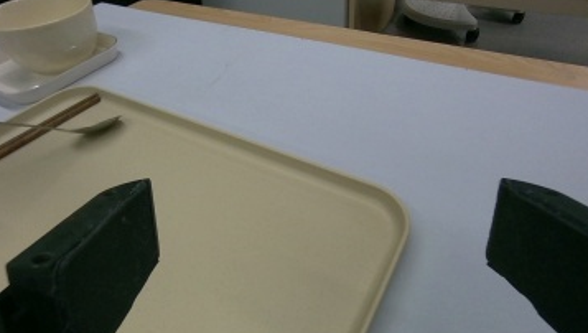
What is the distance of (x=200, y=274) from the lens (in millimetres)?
220

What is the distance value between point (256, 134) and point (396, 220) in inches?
5.78

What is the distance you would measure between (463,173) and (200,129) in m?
0.221

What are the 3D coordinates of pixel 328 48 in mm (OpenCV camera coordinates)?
(42, -143, 437)

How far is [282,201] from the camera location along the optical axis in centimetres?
25.9

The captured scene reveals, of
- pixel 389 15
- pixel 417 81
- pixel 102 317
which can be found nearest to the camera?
pixel 102 317

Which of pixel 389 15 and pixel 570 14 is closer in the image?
pixel 570 14

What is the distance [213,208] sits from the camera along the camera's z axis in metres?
0.258

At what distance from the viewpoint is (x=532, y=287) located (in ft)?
0.271

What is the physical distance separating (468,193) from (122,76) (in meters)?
0.386

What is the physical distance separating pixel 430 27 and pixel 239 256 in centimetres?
192.5

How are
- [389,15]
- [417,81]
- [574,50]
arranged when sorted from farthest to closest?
[389,15] → [574,50] → [417,81]

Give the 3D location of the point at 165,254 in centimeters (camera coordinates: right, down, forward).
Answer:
(-8.4, 5.8, 23.2)

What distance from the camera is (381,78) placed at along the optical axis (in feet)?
1.243

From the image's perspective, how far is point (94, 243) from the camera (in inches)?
2.45

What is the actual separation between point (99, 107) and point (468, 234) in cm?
35.7

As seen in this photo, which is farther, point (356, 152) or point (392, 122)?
point (392, 122)

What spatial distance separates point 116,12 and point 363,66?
43.4 cm

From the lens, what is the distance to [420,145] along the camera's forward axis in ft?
0.978

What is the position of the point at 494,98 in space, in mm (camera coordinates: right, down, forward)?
(191, -65, 342)

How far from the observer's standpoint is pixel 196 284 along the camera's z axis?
21.5cm

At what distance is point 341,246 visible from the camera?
22.9 centimetres
